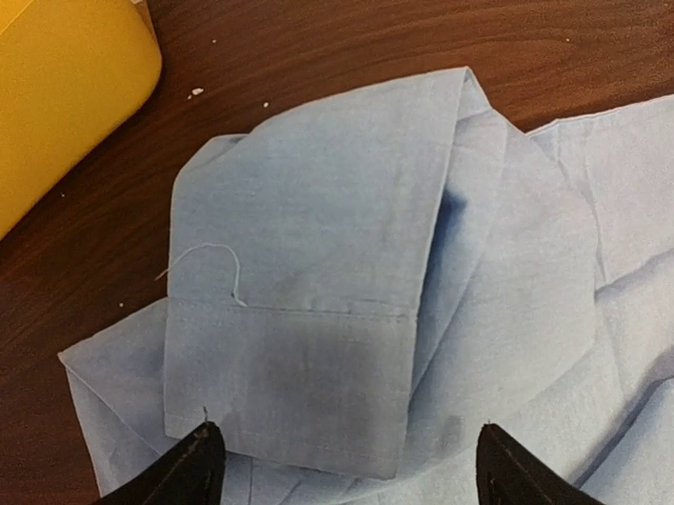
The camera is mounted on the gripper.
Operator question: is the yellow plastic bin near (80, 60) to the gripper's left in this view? Yep.
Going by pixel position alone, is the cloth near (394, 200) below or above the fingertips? Above.
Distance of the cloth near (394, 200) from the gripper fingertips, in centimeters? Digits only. 8.4
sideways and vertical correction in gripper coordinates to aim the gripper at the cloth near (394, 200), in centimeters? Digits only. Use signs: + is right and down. [1.6, -5.6]
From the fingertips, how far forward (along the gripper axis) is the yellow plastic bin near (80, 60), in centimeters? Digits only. 9.9
